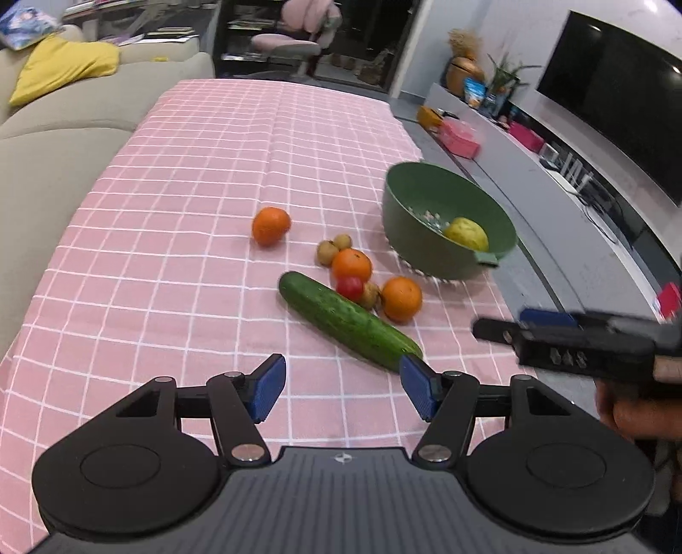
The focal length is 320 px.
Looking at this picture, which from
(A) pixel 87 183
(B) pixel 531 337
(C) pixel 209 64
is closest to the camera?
(B) pixel 531 337

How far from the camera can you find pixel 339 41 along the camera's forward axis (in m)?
3.058

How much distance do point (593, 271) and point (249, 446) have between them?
161.8 cm

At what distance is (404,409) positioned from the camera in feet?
0.904

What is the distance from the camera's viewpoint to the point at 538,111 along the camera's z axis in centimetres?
163.3

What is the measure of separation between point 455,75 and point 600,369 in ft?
8.751

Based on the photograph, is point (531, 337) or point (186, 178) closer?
point (531, 337)

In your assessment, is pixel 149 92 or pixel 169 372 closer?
pixel 169 372

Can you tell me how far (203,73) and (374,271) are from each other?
135.2 centimetres

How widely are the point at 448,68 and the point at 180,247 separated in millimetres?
2816

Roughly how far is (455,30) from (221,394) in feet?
10.030

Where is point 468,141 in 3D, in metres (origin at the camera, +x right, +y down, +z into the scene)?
(0.822, -0.952, 1.868)

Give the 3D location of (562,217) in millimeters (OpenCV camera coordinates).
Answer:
(1109, -339, 1333)

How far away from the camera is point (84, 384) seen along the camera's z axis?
201mm

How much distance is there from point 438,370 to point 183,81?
1026mm

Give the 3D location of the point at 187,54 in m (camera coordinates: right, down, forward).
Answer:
(-0.709, -1.028, 1.019)

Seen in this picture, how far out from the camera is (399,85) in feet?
8.470

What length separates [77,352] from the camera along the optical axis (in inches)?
8.52

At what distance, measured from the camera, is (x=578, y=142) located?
137.1 centimetres

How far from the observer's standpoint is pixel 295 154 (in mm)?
531

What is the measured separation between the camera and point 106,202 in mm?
347

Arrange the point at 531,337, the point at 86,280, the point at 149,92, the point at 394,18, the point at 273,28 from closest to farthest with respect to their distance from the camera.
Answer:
the point at 531,337 < the point at 86,280 < the point at 149,92 < the point at 273,28 < the point at 394,18

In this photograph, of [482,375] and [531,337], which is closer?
[531,337]
